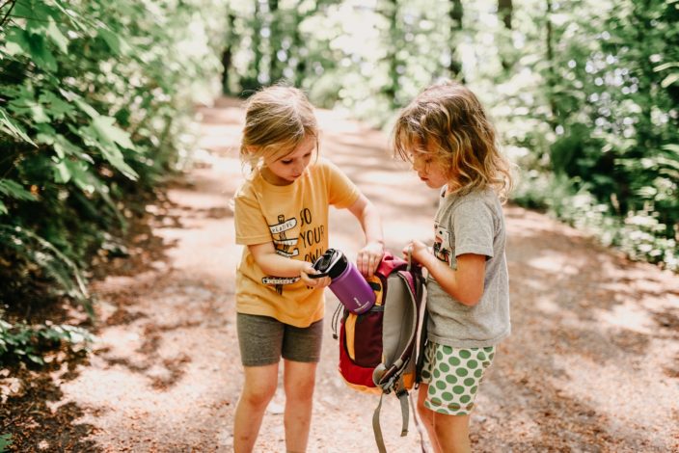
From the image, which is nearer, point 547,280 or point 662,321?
point 662,321

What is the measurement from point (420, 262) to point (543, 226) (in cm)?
506

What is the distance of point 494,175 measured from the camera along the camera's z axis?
1975mm

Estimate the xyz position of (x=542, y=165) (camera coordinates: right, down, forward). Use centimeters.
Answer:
(314, -95, 786)

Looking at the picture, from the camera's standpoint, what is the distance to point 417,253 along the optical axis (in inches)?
78.9

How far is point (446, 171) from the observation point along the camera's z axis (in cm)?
197

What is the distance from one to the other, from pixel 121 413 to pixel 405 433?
6.11 feet

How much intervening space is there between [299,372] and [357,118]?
45.3 ft

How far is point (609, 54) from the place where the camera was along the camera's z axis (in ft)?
20.8

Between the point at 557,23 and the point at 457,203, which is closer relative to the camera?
the point at 457,203

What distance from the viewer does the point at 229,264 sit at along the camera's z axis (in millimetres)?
5199

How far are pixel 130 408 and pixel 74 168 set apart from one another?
1.44m

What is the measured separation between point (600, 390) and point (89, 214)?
4731 millimetres

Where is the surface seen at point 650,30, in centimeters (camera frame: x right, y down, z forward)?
(346, -218, 566)

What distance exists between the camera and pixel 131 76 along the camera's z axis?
5.97m

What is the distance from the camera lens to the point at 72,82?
4621 mm

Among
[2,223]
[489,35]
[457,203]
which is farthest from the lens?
[489,35]

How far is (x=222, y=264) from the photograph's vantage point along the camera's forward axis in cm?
518

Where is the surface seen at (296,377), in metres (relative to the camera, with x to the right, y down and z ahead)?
(-0.20, 0.69, 2.31)

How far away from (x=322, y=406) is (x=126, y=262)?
8.72 ft

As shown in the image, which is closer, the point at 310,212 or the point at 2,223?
the point at 310,212

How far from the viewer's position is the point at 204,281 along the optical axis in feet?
15.6

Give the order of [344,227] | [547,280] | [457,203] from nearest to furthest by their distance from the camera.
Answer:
[457,203]
[547,280]
[344,227]
